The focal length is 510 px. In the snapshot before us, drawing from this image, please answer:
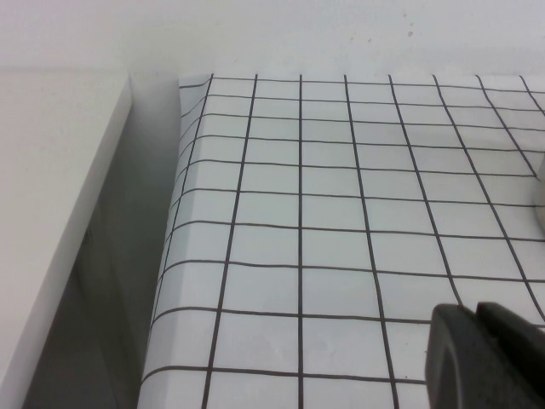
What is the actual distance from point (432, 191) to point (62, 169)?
0.312 metres

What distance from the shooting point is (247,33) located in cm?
57.2

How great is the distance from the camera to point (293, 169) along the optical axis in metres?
0.451

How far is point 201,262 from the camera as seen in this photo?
0.357 meters

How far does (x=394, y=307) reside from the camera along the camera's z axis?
0.332 m

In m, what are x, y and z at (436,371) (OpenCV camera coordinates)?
(0.034, 0.033, 0.107)

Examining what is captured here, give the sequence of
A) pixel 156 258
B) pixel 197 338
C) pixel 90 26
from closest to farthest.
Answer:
1. pixel 197 338
2. pixel 90 26
3. pixel 156 258

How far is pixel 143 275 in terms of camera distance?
2.594 feet

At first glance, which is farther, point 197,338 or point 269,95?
point 269,95

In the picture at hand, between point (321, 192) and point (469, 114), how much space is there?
0.216m

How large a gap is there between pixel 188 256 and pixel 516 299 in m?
0.221

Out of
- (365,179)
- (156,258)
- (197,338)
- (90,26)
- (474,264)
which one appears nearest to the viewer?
(197,338)

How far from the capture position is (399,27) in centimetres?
57.4

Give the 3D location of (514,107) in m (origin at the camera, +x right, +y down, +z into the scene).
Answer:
(0.260, -0.110, 0.551)

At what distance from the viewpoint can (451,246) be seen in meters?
0.379

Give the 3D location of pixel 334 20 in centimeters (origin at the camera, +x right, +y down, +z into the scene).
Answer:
(7.1, -20.9, 56.7)

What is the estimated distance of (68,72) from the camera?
58.8 cm

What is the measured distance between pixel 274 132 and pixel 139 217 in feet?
0.985

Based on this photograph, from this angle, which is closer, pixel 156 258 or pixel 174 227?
pixel 174 227

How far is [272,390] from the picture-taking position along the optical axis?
0.282 metres

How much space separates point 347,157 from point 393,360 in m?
0.217

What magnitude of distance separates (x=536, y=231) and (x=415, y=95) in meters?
0.230

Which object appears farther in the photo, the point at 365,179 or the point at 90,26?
the point at 90,26
